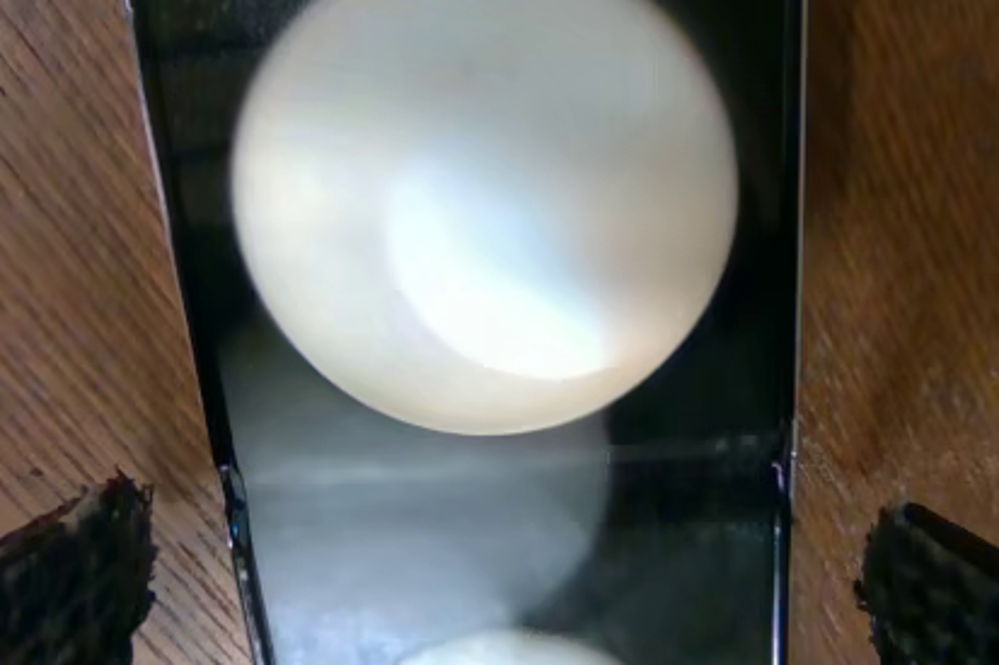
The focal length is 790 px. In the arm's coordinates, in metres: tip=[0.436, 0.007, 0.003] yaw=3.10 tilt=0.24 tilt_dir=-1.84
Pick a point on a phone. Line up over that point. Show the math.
Phone: at (584, 538)
Where the gripper would land: (514, 522)
Offset right in the image ≈ 0.009 m
Offset up in the image ≈ -0.003 m
Image right, in the arm's axes = (cos(yaw), sin(yaw)) = (cos(3.10), sin(3.10)) = (-0.999, 0.042)
Image up, in the arm's axes = (-sin(yaw), cos(yaw)) = (-0.042, -0.999)
Move = offset right * image right + offset up * image up = 0.009 * (-0.999, 0.042) + (-0.003) * (-0.042, -0.999) = (-0.009, 0.003) m
Target = tip + move = (0.436, 0.007) + (-0.009, 0.003) = (0.427, 0.010) m
Length of the move = sqrt((-0.009)^2 + 0.003^2) = 0.009 m
Lined up before moving (within 0.02 m)? 0.009 < 0.02, so yes
